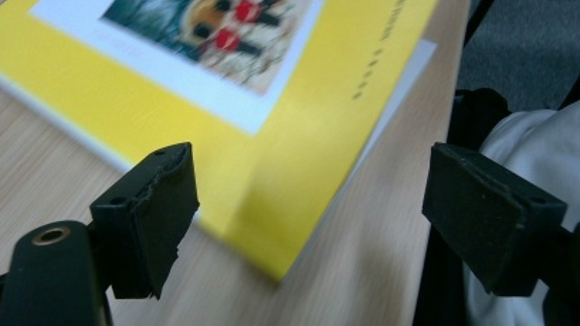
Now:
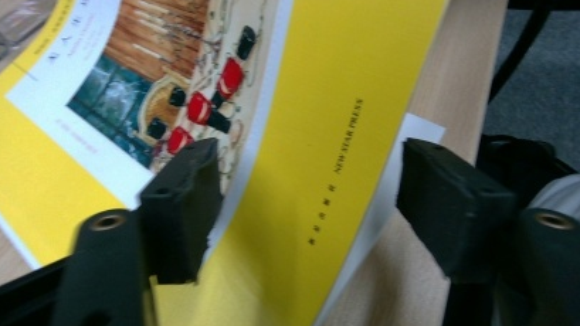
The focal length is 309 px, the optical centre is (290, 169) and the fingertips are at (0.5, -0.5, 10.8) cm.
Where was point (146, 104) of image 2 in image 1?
[190, 11]
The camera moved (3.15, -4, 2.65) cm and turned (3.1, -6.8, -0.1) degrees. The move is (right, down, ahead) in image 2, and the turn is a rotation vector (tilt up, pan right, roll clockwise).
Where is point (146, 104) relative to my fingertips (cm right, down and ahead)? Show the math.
Match in image 1: (190, 11)
Lens distortion: small
Without the rotation = (190, 11) rotated by (-3.1, 6.8, 0.1) degrees = (231, 36)
Disparity in x = 231 − 146 = 85 px
Pixels from centre = 231 − 290 = -59 px
Depth = (focal length × move right − pixels from centre × move ahead) ÷ disparity = (309 × 3.15 − (-59) × 2.65) ÷ 85 = (973.35 − (-156.35)) ÷ 85 = 1129.7 ÷ 85 = 13.3 cm
Right of the camera = (x − centre x) × depth ÷ focal length = (146 − 290) × 13.3 ÷ 309 = -6.2 cm
Down from the camera = (y − centre y) × depth ÷ focal length = (104 − 169) × 13.3 ÷ 309 = -2.8 cm
Offset = (right, down, depth) − fingertips = (-6.2, -2.8, 13.3) − (0.5, -0.5, 10.8) = (-6.7, -2.3, 2.5) cm
Would the fingertips close on that exact spot? no
